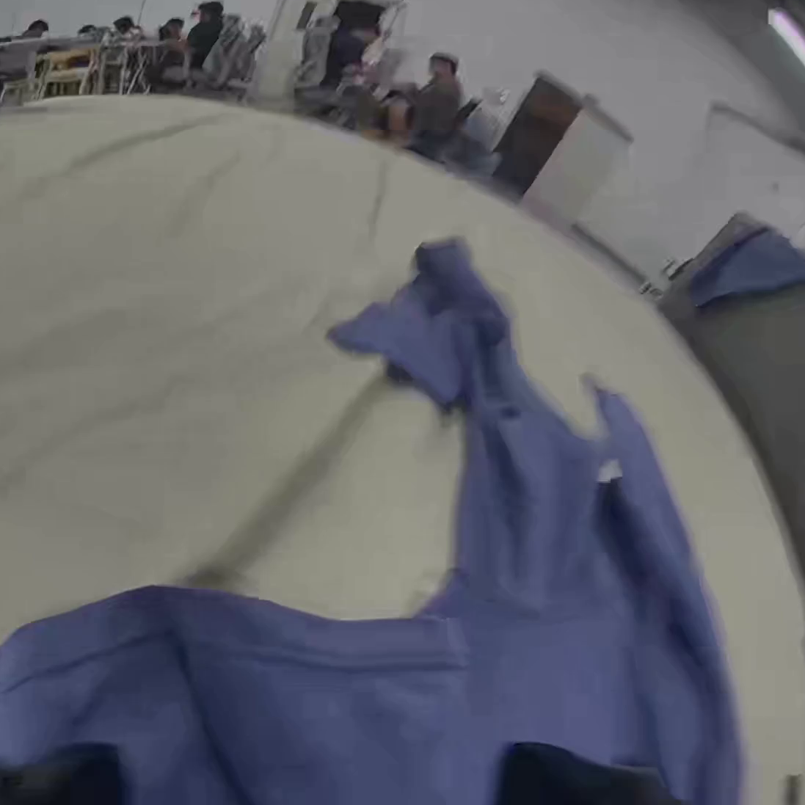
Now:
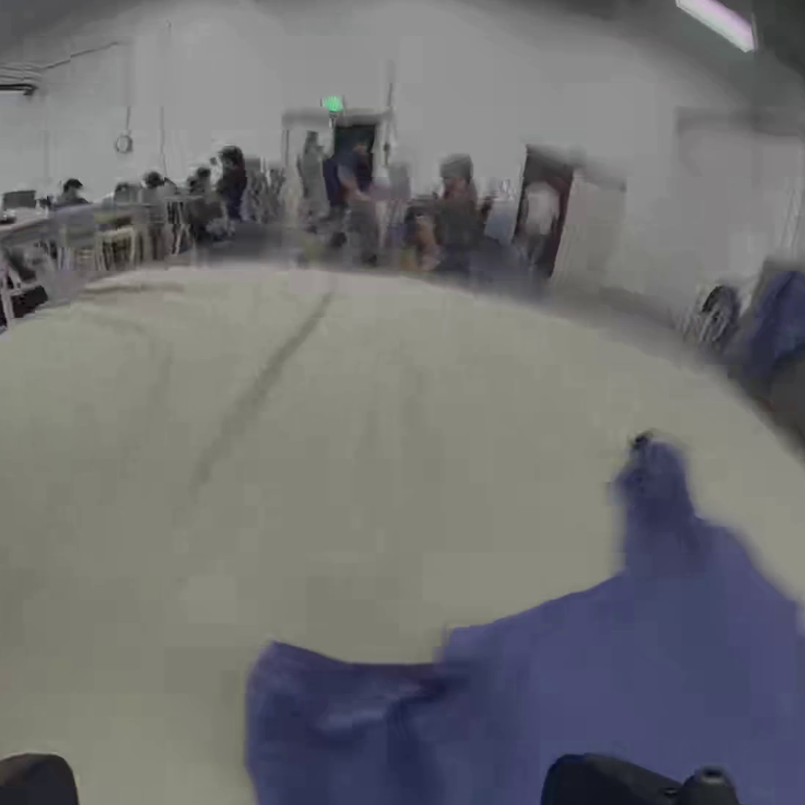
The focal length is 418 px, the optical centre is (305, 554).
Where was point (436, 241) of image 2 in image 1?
[407, 125]
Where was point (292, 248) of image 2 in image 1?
[260, 103]
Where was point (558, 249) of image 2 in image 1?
[539, 171]
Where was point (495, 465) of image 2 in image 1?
[256, 213]
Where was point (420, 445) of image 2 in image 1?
[180, 194]
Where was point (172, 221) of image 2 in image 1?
[130, 66]
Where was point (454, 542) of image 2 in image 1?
[142, 249]
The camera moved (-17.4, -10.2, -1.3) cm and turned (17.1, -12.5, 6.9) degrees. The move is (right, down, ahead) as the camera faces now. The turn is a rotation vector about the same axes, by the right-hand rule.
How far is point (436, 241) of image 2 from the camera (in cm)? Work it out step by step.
In image 1: (407, 125)
Lens distortion: too large to triangulate
Depth by eye ≈ 301.5 cm
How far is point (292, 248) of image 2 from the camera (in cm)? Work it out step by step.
In image 1: (260, 103)
Lens distortion: too large to triangulate
Depth by eye ≈ 405.4 cm
